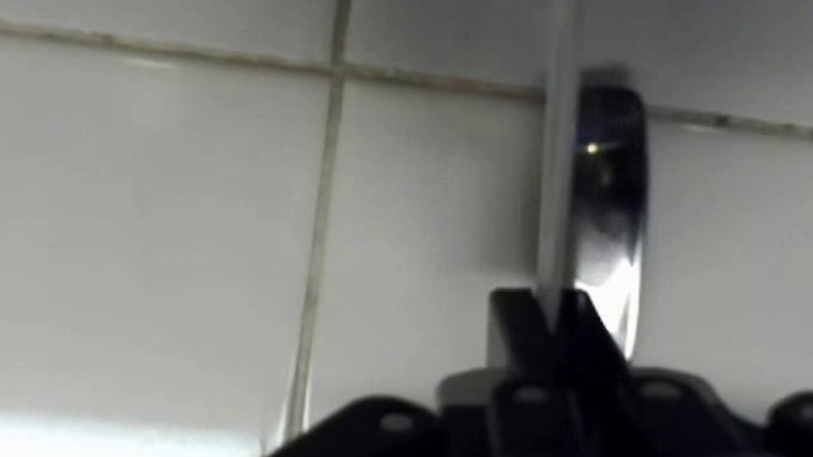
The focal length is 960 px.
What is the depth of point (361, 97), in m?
0.171
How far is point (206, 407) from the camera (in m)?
0.192
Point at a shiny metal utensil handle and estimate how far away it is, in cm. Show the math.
Pixel: (594, 155)
Edges: (544, 136), (645, 140)
Size in pixels = √((645 - 544)² + (140 - 136)²) = 101 px
Actual size ≈ 1.8 cm
Depth = focal length × actual size / size in pixels = 960 × 1.8 / 101 = 17.1 cm
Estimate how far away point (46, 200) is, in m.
0.176
